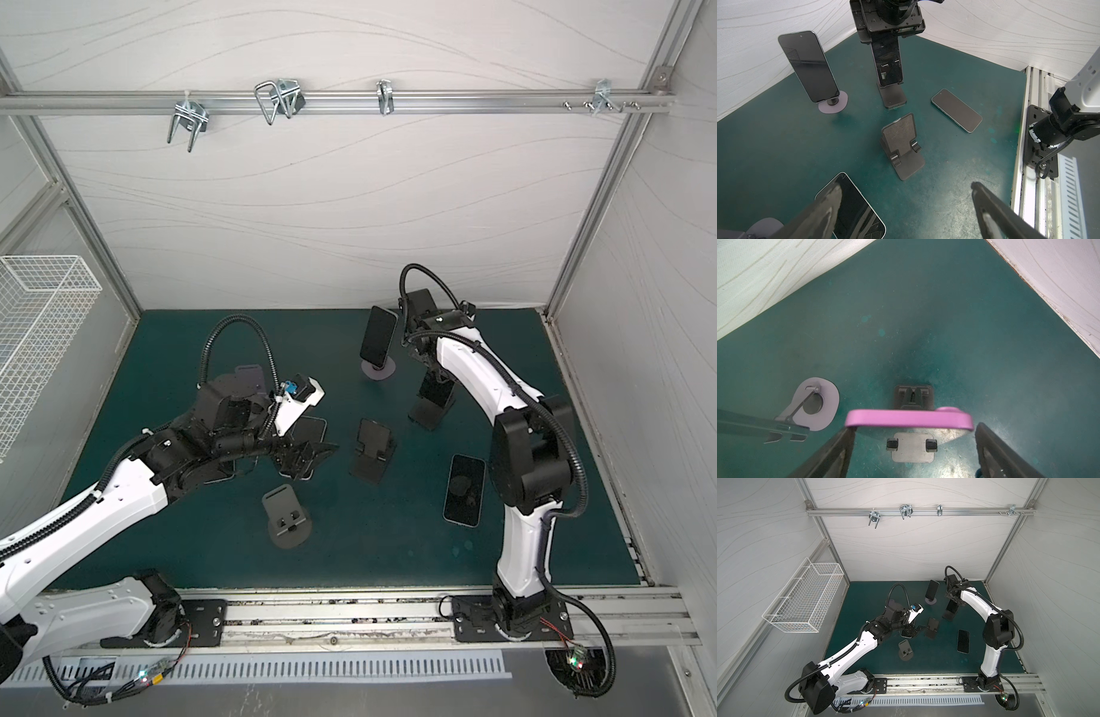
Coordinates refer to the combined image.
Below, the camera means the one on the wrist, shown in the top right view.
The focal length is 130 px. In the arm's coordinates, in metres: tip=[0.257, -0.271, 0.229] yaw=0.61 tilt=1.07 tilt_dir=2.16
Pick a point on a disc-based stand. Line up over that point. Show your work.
Disc-based stand: pixel (839, 105)
Going straight down, the gripper lands at: (902, 207)
Error right in the image ≈ -0.191 m
Error up in the image ≈ 0.242 m
Image right, in the arm's axes = (cos(yaw), sin(yaw)) = (cos(0.61), sin(0.61)) = (0.820, 0.573)
Image up, in the arm's axes = (-sin(yaw), cos(yaw)) = (-0.573, 0.820)
Move = error right * image right + error up * image up = -0.191 * (0.820, 0.573) + 0.242 * (-0.573, 0.820) = (-0.295, 0.089) m
Target = tip + move = (0.257, -0.271) + (-0.295, 0.089) = (-0.038, -0.182) m
Length of the move = sqrt((-0.295)^2 + 0.089^2) = 0.308 m
Lined up before the move (within 0.02 m)? 0.308 >= 0.02, so no
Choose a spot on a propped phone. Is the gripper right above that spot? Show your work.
Propped phone: pixel (808, 63)
Going straight down, the gripper lands at: (902, 207)
Error right in the image ≈ -0.215 m
Error up in the image ≈ 0.251 m
Image right, in the arm's axes = (cos(yaw), sin(yaw)) = (cos(0.61), sin(0.61)) = (0.820, 0.573)
Image up, in the arm's axes = (-sin(yaw), cos(yaw)) = (-0.573, 0.820)
Move = error right * image right + error up * image up = -0.215 * (0.820, 0.573) + 0.251 * (-0.573, 0.820) = (-0.320, 0.083) m
Target = tip + move = (0.257, -0.271) + (-0.320, 0.083) = (-0.063, -0.188) m
Length of the move = sqrt((-0.320)^2 + 0.083^2) = 0.331 m
Lined up (within 0.02 m)? 0.331 >= 0.02, so no
